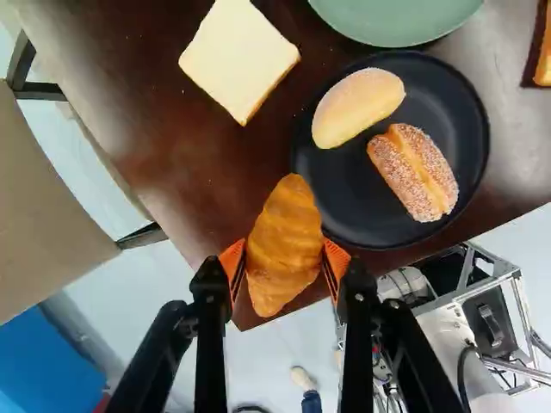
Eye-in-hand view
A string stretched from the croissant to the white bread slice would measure 23.3 centimeters.
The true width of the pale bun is 5.8 centimeters.
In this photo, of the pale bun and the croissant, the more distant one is the pale bun.
